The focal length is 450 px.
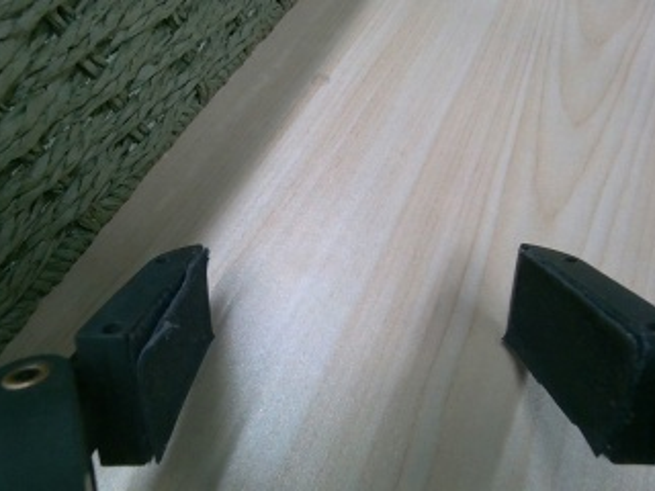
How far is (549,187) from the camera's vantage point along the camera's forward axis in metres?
0.13

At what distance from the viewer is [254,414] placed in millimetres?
94

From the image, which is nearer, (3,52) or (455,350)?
(3,52)

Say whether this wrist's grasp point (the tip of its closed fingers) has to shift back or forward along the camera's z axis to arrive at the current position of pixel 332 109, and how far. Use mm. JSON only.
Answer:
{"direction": "forward", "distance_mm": 27}

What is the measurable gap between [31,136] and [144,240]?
35mm

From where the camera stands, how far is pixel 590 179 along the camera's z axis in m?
0.13

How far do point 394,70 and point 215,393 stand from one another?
0.12m

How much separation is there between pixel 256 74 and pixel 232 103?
0.60 inches

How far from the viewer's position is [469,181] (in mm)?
128

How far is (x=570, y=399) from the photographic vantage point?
76 mm

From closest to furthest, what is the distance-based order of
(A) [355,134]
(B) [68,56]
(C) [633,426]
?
(C) [633,426] → (B) [68,56] → (A) [355,134]

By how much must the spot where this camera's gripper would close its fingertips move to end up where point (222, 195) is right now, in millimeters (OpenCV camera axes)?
(-36, -21, 8)

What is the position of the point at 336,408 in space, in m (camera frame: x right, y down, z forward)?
(0.002, 0.035, 0.096)

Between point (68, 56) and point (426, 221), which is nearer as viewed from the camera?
point (68, 56)

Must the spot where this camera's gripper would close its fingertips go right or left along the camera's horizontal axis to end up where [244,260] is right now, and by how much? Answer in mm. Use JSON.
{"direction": "left", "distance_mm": 28}

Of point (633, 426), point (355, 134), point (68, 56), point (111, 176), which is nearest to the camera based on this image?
point (633, 426)

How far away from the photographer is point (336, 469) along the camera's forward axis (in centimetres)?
9.0

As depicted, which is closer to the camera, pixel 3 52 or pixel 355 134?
pixel 3 52

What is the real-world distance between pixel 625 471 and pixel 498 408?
0.94 inches

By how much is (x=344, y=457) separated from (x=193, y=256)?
0.168ft

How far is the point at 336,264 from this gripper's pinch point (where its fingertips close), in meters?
0.005

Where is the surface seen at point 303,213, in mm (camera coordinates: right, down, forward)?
(-6, -9, 120)

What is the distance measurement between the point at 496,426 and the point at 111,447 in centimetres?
7.5

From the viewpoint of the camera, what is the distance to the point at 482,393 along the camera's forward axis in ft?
0.32

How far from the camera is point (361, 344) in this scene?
0.10m

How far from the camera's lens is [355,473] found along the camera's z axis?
90mm

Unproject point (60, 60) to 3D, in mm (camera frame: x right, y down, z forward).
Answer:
(-54, -38, 88)
